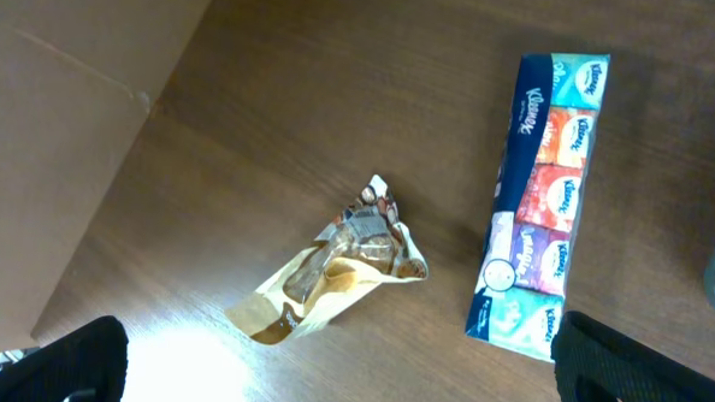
Q1. Give a pixel on a tissue pack, and its distance along the optical axis in inches. Don't guess: give n/a if it isn't shown.
A1. (538, 205), 13.1 inches

